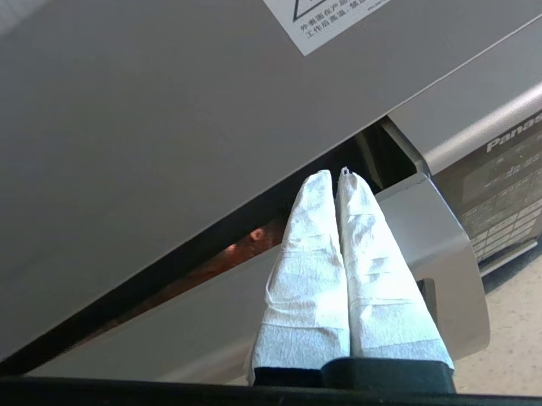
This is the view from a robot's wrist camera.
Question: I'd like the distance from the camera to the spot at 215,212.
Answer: roughly 0.156 m

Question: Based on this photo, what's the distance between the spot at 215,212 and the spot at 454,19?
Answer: roughly 0.121 m

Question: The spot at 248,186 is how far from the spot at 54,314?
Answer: roughly 0.112 m

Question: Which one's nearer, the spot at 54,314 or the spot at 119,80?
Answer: the spot at 54,314

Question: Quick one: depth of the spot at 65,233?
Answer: roughly 0.195 m

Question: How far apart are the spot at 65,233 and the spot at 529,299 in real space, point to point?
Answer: roughly 0.380 m

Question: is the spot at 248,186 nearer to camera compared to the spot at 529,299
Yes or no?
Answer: yes

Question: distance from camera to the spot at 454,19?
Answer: roughly 0.134 m

